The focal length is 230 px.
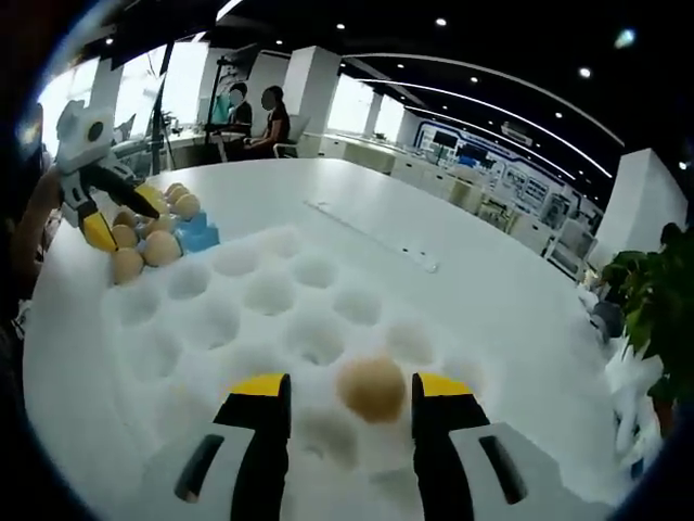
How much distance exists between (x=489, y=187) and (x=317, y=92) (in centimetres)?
333.4

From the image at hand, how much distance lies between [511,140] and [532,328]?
22.738 ft

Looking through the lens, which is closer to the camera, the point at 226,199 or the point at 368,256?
the point at 368,256

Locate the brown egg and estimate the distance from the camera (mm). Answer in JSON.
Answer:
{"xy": [371, 388], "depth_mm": 113}

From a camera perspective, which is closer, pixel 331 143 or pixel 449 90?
pixel 331 143

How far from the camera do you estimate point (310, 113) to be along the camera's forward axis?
346.8cm

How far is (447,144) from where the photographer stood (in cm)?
461.2

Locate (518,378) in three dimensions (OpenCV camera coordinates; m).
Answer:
(0.186, 0.121, 0.180)

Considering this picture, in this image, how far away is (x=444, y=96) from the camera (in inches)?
169.07

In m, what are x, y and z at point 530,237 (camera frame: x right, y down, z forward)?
(1.864, -0.324, 1.811)

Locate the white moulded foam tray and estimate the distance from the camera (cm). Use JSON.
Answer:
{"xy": [206, 326], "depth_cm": 13.2}

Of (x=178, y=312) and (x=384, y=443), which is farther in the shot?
(x=178, y=312)

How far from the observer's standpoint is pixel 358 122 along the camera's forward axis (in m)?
5.163

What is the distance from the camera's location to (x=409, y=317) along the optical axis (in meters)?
0.186

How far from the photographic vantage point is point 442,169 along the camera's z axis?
7.187 feet

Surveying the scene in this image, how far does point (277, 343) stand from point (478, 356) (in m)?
0.158

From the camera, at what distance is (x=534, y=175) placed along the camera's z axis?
450.4cm

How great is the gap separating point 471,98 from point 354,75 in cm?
288.8

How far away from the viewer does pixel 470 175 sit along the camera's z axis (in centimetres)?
222.9
